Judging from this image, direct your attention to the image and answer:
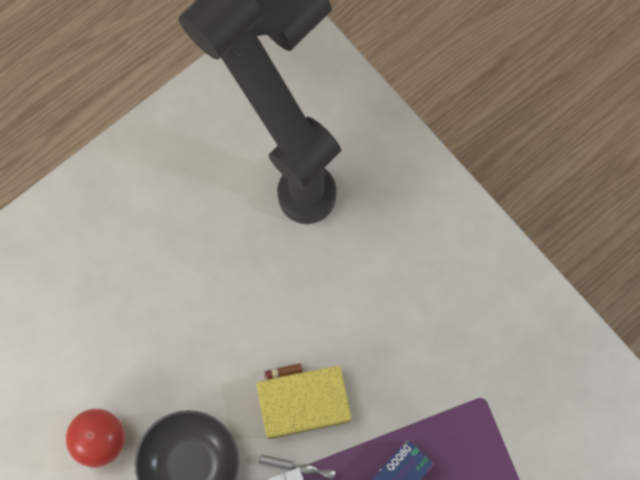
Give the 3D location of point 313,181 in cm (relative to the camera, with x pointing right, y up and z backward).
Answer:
(-0.8, 7.3, -149.2)

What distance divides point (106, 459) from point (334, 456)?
0.958ft

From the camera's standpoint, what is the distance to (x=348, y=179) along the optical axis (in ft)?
5.38

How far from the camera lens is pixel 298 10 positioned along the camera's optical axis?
1332mm

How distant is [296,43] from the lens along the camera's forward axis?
1350 millimetres

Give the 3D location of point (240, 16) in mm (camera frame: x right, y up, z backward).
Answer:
(-83, 234, -1243)

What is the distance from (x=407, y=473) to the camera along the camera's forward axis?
59.20 inches

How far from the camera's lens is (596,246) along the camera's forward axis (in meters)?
2.31

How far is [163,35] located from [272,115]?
1.12 m

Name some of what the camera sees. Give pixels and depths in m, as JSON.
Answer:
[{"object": "battery", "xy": [283, 371], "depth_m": 1.561}, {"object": "sponge", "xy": [303, 402], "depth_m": 1.532}]

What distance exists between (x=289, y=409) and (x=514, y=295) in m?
0.34

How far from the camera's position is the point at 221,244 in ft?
5.31

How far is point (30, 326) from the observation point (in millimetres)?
1591

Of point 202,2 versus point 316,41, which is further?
point 316,41

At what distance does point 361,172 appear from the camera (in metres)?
1.64

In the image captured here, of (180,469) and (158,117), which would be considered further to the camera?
(158,117)

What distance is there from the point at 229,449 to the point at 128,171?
0.41 m

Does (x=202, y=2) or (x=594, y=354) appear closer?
(x=202, y=2)
